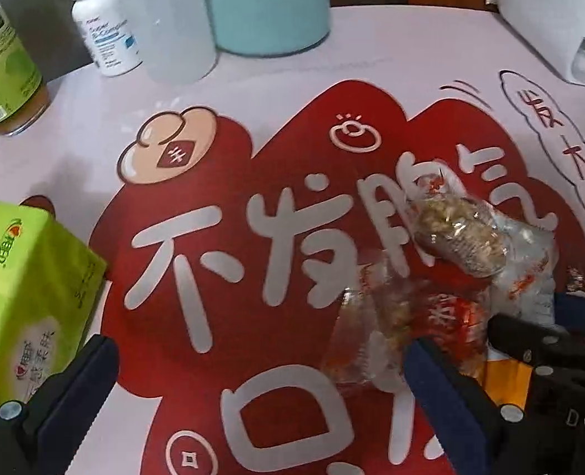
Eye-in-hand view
Distance from camera to pixel (x=104, y=115) minus distance to pixel (x=56, y=394): what is it, in cm? Roughly is fine. -> 17 centimeters
